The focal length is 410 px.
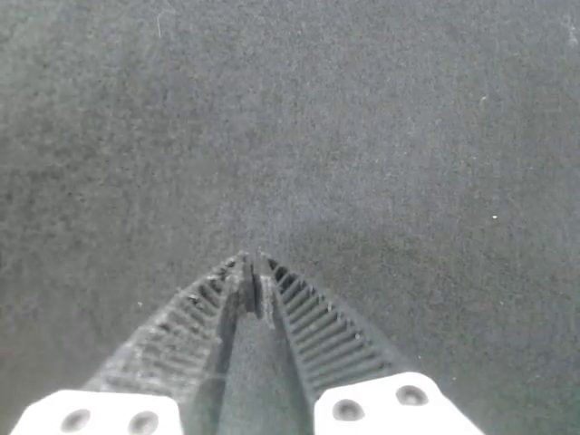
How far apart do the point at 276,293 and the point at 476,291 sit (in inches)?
3.38

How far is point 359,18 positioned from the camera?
0.164m

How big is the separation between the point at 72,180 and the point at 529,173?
0.173 m

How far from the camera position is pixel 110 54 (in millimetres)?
157

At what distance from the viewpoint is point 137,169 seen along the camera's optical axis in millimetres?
153

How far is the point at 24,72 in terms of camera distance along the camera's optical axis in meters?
0.155

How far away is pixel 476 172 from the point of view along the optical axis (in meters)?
0.160

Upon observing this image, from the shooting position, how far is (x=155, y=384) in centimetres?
8.1

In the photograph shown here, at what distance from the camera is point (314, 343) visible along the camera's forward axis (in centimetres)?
9.3

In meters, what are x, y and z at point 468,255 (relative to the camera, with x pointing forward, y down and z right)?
(0.156, 0.017, 0.069)

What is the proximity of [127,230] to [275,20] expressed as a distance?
0.099 meters

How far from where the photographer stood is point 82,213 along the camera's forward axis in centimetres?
15.0

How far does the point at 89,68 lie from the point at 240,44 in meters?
0.058

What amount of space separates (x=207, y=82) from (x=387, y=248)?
0.305ft

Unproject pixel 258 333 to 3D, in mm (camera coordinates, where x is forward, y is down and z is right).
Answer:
(148, 44, -9)

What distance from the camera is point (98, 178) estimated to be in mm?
152

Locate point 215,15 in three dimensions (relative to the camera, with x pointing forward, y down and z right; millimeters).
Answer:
(161, -76, -27)

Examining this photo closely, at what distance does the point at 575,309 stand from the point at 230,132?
14.6cm
